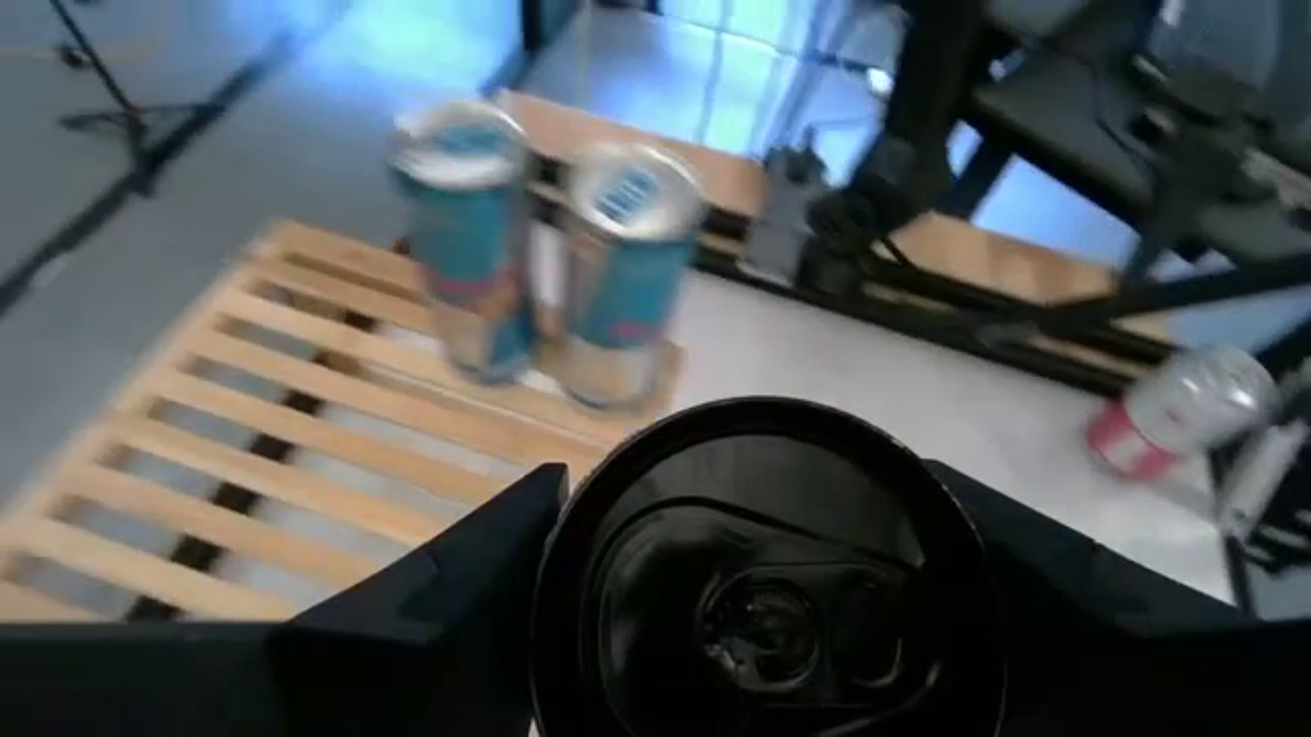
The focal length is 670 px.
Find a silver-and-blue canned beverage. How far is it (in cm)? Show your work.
Pixel: (461, 154)
Endpoints: (410, 243), (527, 240)
Span in pixels = sqrt((527 - 410)^2 + (243 - 240)^2) = 117 px
Real span ≈ 4.6 cm
Depth = focal length * real span / span in pixels = 670 * 4.6 / 117 = 26.3 cm
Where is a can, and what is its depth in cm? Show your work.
Pixel: (1203, 398)
Endpoints: (1155, 372), (1204, 448)
Span in pixels = sqrt((1204 - 1155)^2 + (448 - 372)^2) = 90 px
Real span ≈ 6.5 cm
Depth = focal length * real span / span in pixels = 670 * 6.5 / 90 = 48.4 cm
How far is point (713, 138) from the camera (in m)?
2.147
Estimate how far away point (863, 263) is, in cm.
57.8
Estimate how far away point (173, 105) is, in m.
1.903
